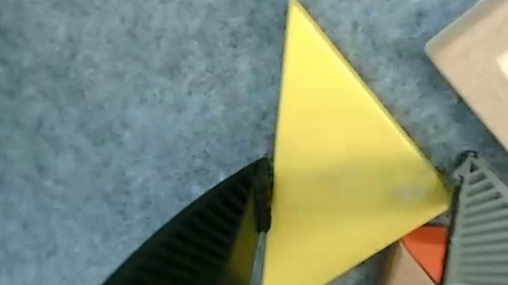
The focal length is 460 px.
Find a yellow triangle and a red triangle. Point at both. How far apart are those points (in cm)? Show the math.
Yellow triangle: at (356, 186), depth ≈ 11.7 cm
Red triangle: at (424, 243), depth ≈ 12.3 cm
Offset across the image ≈ 2.5 cm
Depth offset = 12.3 - 11.7 = 0.6 cm
Total distance = √(offset across the image² + depth offset²) = √(2.5² + 0.6²) = 2.6 cm
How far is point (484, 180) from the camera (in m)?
0.108
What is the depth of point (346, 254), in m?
0.125
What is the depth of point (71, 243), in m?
0.135
